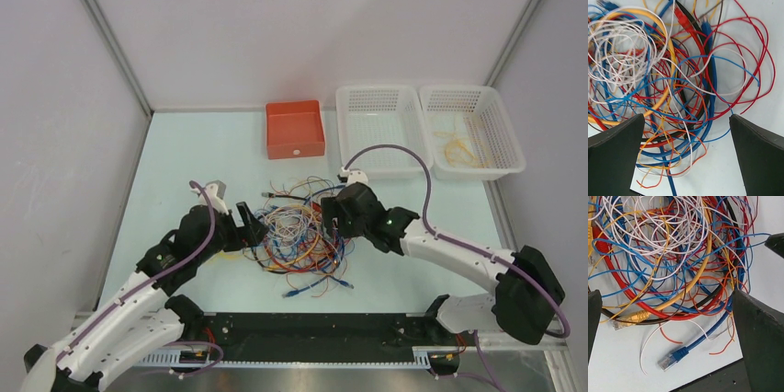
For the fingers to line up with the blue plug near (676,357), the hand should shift 1.2 centimeters to the right.
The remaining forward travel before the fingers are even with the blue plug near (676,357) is 2.9 centimeters.
